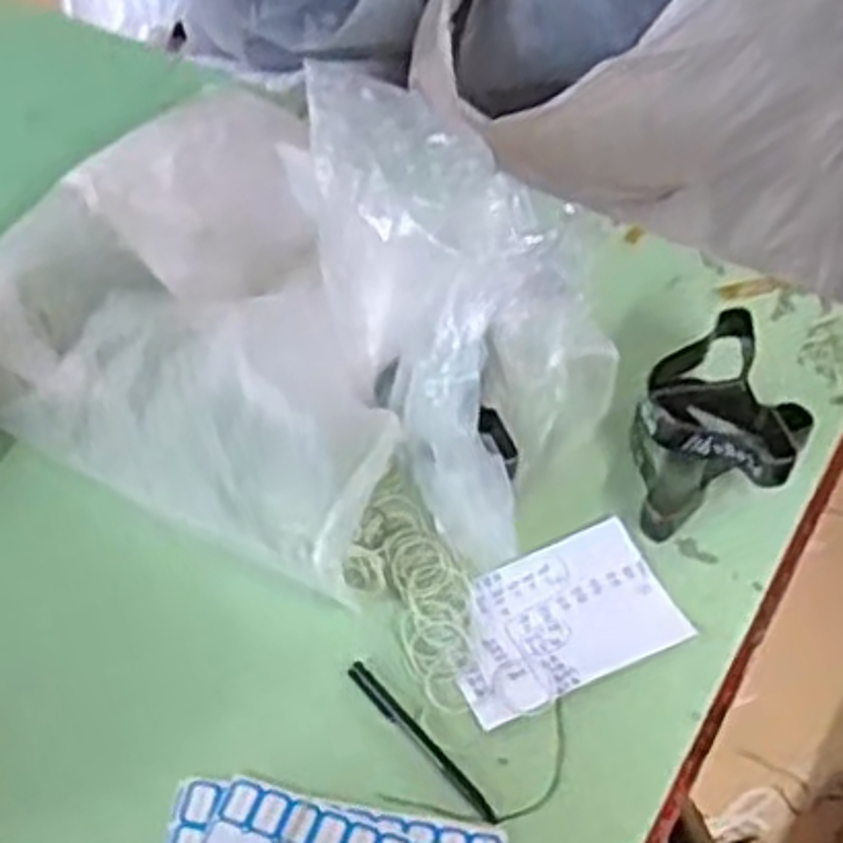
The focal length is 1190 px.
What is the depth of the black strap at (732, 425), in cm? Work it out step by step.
Opposite edges: (638, 519), (812, 415)
Physical span across the line of sight ≈ 14.3 cm
Span in pixels = √((812 − 638)² + (519 − 415)²) = 203 px
Depth = focal length × physical span ÷ span in pixels = 1190 × 14.3 ÷ 203 = 83.8 cm
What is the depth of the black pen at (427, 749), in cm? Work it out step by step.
Opposite edges: (351, 665), (497, 825)
Physical span across the line of sight ≈ 13.8 cm
Span in pixels = √((497 − 351)² + (825 − 665)²) = 217 px
Depth = focal length × physical span ÷ span in pixels = 1190 × 13.8 ÷ 217 = 75.7 cm
